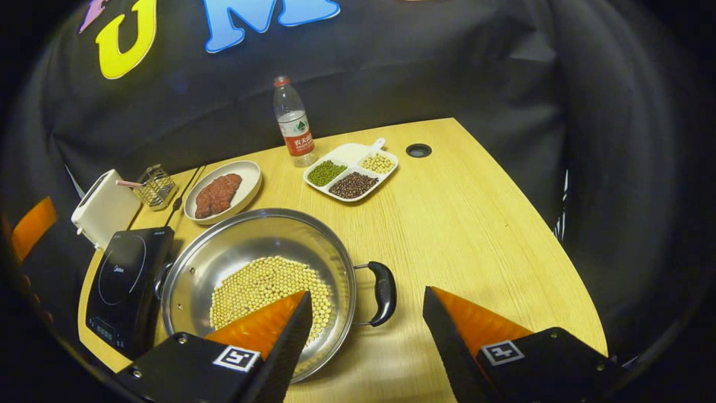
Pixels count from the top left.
The distance separating the surface at (364, 247) and the surface at (279, 351) is roughly 26.1 centimetres.
The nearer to the camera, of the surface at (280, 182) and the surface at (279, 351), is the surface at (279, 351).
Straight-line distance, the surface at (342, 27) to the surface at (445, 96): 32.0 centimetres.
A string stretched from the surface at (282, 115) to the surface at (280, 182) would measure 16.3 centimetres.
The range from the camera to the surface at (445, 96) is 53.7 centimetres.
In camera coordinates, the surface at (364, 247) has a depth of 33.8 centimetres.
From the lens, the surface at (282, 115) is about 44.9 centimetres away.
